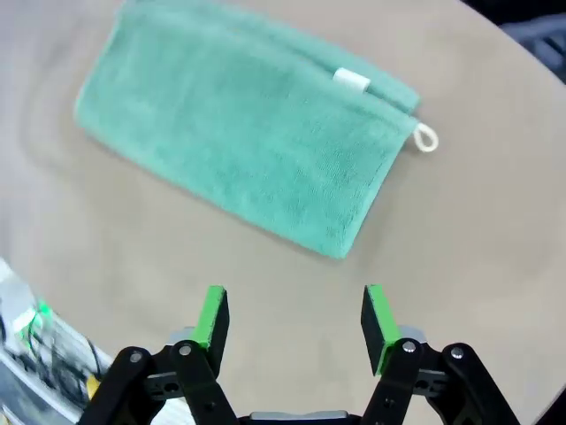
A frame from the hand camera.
Along the viewing direction, how far away is the spot at pixel (370, 280), in meters? Answer in JSON.
Answer:
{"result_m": 0.315}
Which object, the spot at pixel (455, 122) or the spot at pixel (143, 267), has more distance to the camera? Answer in JSON.
Answer:
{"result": "spot at pixel (143, 267)"}
How far off is the spot at pixel (150, 118) from whoever took this picture, in meters? Answer in JSON.
Answer:
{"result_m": 0.316}
What's the distance to the spot at pixel (57, 270) from the camera position, in meters? Answer in JSON.
Answer:
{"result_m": 0.376}
Compute the depth of the spot at pixel (36, 212) in camera coordinates. (Unit: meters) Answer in JSON.
Answer:
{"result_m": 0.366}
camera to the spot at pixel (43, 33) distance pls
(Unit: meters) Answer in JSON.
Answer:
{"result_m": 0.316}
